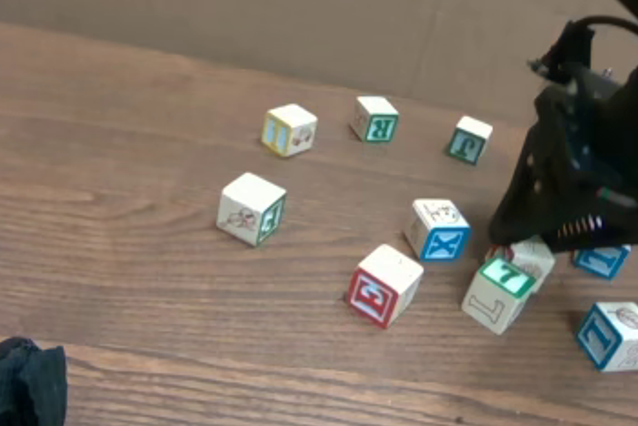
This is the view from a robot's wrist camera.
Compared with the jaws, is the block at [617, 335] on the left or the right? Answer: Right
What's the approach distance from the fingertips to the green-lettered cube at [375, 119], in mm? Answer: 408 mm
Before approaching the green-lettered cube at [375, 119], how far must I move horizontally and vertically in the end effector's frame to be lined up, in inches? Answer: Right by 1.4 in / down by 4.6 in
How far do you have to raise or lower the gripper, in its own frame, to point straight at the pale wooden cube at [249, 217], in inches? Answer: Down by 4.5 in
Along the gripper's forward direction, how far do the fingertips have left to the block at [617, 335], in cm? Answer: 19.1 cm
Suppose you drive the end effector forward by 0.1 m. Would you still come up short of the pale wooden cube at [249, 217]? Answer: Yep
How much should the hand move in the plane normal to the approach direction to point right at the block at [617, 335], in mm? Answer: Right by 163 mm / down by 164 mm
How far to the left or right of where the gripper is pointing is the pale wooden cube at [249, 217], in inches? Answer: Left by 2.0 in
